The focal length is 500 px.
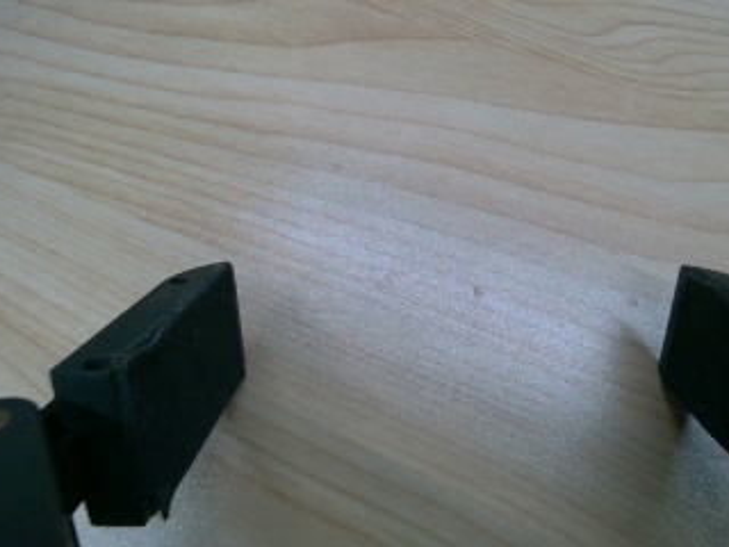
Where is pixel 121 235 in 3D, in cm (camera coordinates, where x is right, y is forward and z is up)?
(-5.5, 11.8, 0.9)

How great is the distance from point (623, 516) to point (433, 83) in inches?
4.28

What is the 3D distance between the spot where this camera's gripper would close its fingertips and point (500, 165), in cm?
3.6

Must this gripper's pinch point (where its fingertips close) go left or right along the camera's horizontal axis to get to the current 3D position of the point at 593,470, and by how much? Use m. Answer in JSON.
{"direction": "right", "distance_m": 0.024}

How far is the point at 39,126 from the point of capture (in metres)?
0.134

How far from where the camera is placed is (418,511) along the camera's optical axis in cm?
8.9

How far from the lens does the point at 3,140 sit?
0.133 metres

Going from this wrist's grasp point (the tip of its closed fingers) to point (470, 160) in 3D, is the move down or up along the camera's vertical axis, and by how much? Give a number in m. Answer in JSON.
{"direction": "up", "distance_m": 0.034}

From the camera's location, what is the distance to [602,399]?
94 millimetres

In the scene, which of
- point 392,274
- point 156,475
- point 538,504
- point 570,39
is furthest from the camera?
point 570,39

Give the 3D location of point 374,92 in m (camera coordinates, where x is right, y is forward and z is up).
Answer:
(0.003, 0.131, 0.048)

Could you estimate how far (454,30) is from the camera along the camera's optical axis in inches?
5.46

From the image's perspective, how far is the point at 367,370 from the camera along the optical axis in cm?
10.0

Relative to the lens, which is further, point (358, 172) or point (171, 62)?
point (171, 62)

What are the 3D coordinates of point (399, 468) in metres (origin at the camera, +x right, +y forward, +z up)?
(0.007, 0.092, -0.036)

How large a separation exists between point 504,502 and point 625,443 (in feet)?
0.085

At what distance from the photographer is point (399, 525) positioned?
8.8cm

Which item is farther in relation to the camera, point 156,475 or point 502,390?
point 502,390

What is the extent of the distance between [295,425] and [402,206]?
53mm

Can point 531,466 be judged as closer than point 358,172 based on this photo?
Yes

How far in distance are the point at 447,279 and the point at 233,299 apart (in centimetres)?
4.5

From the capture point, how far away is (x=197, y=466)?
9.5 centimetres

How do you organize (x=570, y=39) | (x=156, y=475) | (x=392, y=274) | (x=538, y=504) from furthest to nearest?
(x=570, y=39) > (x=392, y=274) > (x=538, y=504) > (x=156, y=475)

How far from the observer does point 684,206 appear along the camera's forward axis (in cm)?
11.0

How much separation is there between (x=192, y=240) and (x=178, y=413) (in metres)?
0.054

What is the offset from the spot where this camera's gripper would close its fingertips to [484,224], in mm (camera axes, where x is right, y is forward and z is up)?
(8, 1, 18)

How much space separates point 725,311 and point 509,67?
8.9 cm
